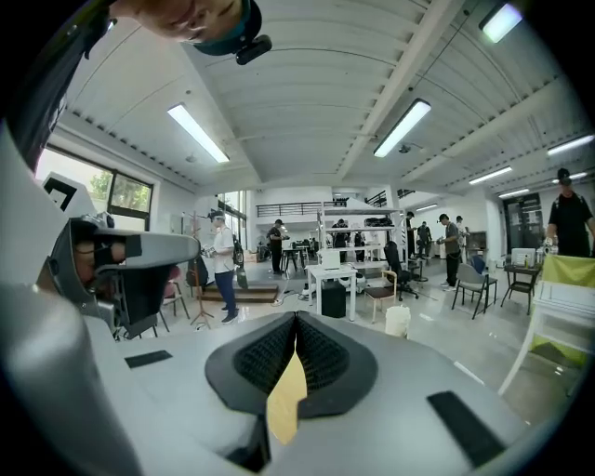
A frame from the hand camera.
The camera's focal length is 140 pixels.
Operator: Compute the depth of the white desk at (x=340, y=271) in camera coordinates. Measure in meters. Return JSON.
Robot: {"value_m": 1.90}
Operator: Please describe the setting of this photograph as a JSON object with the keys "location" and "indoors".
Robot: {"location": "large workshop-like room", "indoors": true}
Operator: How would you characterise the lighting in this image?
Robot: The scene is brightly lit by long ceiling lights, with daylight also entering through the windows.
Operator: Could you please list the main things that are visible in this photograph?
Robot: The photograph shows several people, chairs, tables, shelving, windows, ceiling lights and the dark jaws of a gripper.
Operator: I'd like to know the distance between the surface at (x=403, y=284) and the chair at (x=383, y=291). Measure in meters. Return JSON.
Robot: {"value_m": 1.26}
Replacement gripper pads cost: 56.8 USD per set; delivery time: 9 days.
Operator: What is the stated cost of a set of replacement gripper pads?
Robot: The stated cost is 56.8 USD per set.
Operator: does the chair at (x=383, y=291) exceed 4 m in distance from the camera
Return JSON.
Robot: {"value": false}
